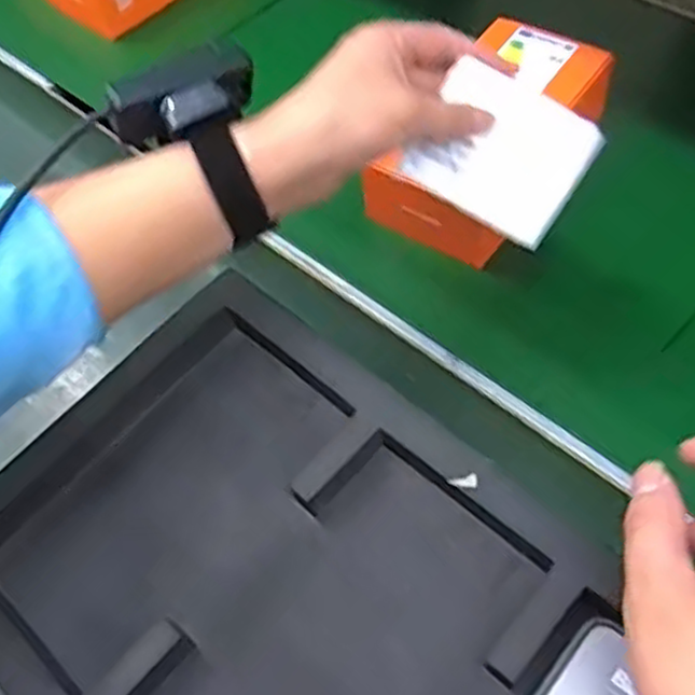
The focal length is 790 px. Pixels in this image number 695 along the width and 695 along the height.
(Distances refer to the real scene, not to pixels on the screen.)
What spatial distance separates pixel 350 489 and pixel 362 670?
0.084 meters

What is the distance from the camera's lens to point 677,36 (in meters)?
1.232

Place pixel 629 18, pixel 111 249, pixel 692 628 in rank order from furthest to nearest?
pixel 629 18
pixel 111 249
pixel 692 628

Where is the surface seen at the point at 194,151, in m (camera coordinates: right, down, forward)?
(-0.073, -0.093, 0.377)

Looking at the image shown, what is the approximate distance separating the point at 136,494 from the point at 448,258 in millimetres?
269

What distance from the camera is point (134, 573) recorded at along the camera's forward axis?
389mm

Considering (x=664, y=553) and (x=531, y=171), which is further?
(x=531, y=171)

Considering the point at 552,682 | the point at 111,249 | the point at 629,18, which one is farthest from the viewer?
the point at 629,18

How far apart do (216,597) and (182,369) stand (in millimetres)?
128

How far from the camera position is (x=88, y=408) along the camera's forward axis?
41.4cm

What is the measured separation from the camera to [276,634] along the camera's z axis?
1.194ft

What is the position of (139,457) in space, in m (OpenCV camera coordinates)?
(-0.111, 0.059, 0.422)

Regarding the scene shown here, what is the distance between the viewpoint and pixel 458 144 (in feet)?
1.404

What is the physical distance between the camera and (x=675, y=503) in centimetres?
28.6

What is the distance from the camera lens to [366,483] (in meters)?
0.395

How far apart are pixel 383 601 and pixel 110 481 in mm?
159

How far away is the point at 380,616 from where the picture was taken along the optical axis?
1.186 ft

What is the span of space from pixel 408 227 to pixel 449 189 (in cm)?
14.5

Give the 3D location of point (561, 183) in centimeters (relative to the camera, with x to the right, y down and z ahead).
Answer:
(11.2, -8.5, 41.5)

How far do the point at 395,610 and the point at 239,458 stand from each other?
4.41 inches

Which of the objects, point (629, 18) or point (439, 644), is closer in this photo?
point (439, 644)

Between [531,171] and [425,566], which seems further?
[531,171]

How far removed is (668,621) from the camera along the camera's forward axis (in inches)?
9.93
